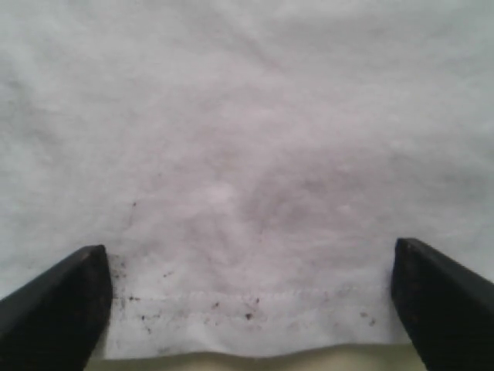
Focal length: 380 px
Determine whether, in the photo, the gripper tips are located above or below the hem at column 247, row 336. above
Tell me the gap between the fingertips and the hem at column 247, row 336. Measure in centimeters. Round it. 2 cm
